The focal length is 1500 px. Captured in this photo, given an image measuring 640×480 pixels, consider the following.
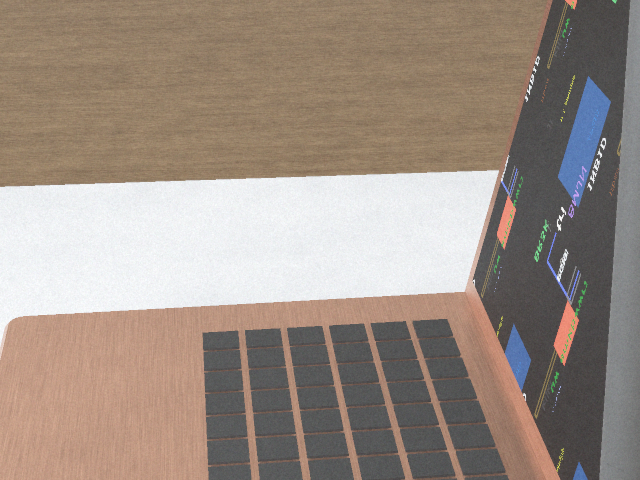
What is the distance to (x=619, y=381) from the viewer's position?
0.935ft

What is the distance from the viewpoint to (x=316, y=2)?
12.707ft

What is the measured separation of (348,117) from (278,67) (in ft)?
1.278

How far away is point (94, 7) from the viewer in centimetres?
386.7

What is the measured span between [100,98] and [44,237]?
238.1cm

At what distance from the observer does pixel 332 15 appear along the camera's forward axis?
374.9cm

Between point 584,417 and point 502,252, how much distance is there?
14.4 centimetres

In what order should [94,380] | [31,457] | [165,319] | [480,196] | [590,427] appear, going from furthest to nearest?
1. [480,196]
2. [165,319]
3. [94,380]
4. [31,457]
5. [590,427]

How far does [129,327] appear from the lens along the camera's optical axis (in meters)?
0.680

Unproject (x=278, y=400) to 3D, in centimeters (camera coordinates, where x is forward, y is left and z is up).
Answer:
(61.3, 1.7, -6.6)

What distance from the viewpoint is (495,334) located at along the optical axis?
65.0 cm

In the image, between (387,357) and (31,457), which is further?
(387,357)

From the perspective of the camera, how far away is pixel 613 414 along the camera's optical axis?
0.289 metres

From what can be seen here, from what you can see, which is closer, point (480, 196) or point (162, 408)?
point (162, 408)

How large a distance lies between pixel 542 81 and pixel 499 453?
0.168m

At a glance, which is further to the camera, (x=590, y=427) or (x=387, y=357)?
(x=387, y=357)

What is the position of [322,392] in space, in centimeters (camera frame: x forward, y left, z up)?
(61.8, -0.1, -6.3)

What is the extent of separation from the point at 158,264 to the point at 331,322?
0.433 feet

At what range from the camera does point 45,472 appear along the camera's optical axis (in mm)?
567

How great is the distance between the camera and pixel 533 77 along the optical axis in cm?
65.8

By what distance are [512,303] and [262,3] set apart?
3312mm

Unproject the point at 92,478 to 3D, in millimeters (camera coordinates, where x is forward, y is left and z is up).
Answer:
(563, 86, -90)

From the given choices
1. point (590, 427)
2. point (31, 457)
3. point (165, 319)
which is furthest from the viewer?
point (165, 319)
